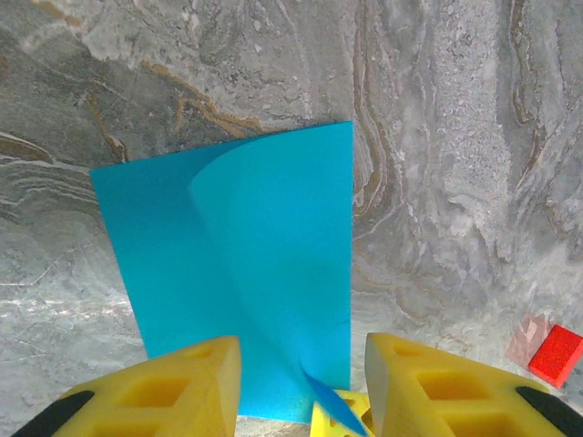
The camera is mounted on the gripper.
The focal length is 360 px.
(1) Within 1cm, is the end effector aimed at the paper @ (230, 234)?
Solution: No
